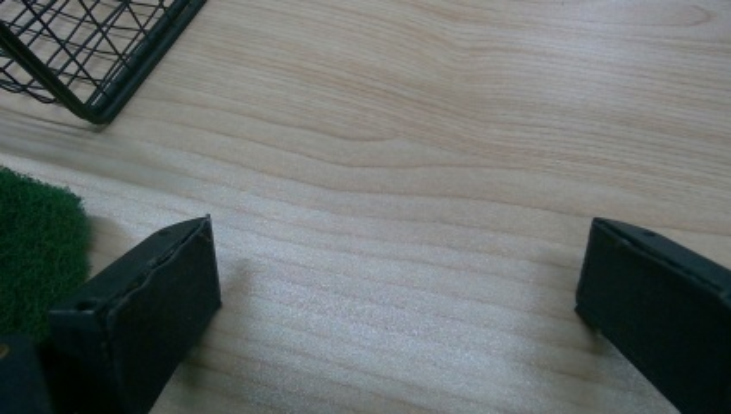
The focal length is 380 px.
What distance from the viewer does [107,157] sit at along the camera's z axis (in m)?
0.117

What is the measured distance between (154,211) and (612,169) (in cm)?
13.8

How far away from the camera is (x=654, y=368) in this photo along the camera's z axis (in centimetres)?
6.6

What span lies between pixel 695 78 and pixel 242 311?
168 millimetres

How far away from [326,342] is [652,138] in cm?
11.9

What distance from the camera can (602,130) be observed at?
121 millimetres

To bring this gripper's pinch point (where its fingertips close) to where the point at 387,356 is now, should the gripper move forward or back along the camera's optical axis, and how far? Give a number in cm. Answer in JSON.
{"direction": "back", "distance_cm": 2.2}

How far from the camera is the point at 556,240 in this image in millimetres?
104

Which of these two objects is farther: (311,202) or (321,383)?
(311,202)

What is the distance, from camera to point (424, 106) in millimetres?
126

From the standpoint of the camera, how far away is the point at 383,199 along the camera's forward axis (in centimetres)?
11.0

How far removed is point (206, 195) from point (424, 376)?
78mm

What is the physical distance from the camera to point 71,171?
0.115 m

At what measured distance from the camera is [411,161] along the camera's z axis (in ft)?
0.380

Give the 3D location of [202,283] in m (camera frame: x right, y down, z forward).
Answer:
(-0.033, 0.016, 0.077)

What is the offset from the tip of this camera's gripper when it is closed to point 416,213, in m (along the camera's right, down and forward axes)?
(0.006, -0.005, -0.004)

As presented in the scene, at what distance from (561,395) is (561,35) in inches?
4.96

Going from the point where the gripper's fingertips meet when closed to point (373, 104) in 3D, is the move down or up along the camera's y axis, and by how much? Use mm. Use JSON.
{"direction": "up", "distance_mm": 41}

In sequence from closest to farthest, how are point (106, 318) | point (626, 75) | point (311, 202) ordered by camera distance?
point (106, 318) < point (311, 202) < point (626, 75)

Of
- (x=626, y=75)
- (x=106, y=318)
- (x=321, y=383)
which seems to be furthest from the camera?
(x=626, y=75)

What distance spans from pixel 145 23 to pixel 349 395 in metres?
0.150

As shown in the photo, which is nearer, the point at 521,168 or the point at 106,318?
the point at 106,318

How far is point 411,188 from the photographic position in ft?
0.366

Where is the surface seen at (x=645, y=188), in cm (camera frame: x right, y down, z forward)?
(8.4, -0.5, 11.1)

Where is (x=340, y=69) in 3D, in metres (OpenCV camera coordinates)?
(-0.009, -0.049, 0.134)

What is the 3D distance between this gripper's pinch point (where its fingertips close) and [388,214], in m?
0.007

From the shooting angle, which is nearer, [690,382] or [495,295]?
[690,382]
